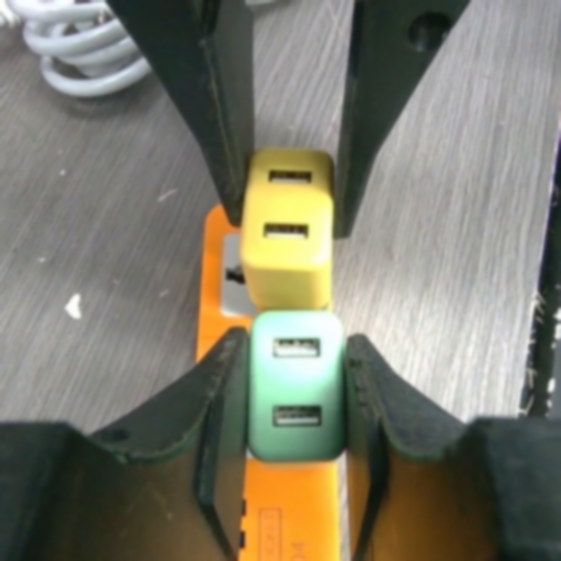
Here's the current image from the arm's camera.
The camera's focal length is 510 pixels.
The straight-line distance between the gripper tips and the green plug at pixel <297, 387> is 0.05 m.
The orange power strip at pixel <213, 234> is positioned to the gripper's left.
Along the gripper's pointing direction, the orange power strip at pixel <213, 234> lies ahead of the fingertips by 0.06 m.
